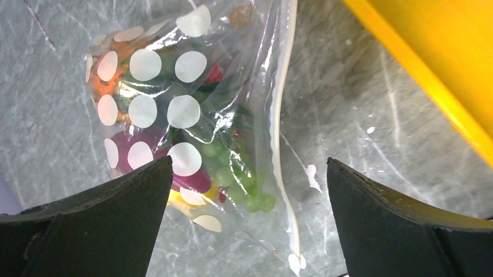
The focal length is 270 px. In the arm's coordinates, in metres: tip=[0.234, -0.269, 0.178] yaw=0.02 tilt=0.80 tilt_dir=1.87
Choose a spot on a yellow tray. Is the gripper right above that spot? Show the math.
Yellow tray: pixel (445, 24)
Going straight down, the gripper lands at: (275, 142)
Offset right in the image ≈ 0.141 m
Offset up in the image ≈ 0.105 m
Image right, in the arm's axes = (cos(yaw), sin(yaw)) = (cos(0.02), sin(0.02)) = (1.000, 0.020)
Image up, in the arm's axes = (-sin(yaw), cos(yaw)) = (-0.020, 1.000)
Move = offset right · image right + offset up · image up = 0.141 · (1.000, 0.020) + 0.105 · (-0.020, 1.000) = (0.139, 0.108) m
New position = tip + move = (0.234, -0.269) + (0.139, 0.108) = (0.373, -0.161) m
Distance to move = √(0.139² + 0.108²) = 0.176 m
Lined up (within 0.02 m)? 0.176 ≥ 0.02, so no
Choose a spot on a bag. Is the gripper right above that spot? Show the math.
Bag: pixel (186, 71)
Going straight down, the gripper lands at: (275, 142)
Offset right in the image ≈ -0.077 m
Offset up in the image ≈ 0.058 m
Image right, in the arm's axes = (cos(yaw), sin(yaw)) = (cos(0.02), sin(0.02)) = (1.000, 0.020)
Image up, in the arm's axes = (-sin(yaw), cos(yaw)) = (-0.020, 1.000)
Move = offset right · image right + offset up · image up = -0.077 · (1.000, 0.020) + 0.058 · (-0.020, 1.000) = (-0.078, 0.056) m
New position = tip + move = (0.234, -0.269) + (-0.078, 0.056) = (0.156, -0.213) m
Distance to move = √((-0.078)² + 0.056²) = 0.096 m
Lined up (within 0.02 m)? 0.096 ≥ 0.02, so no
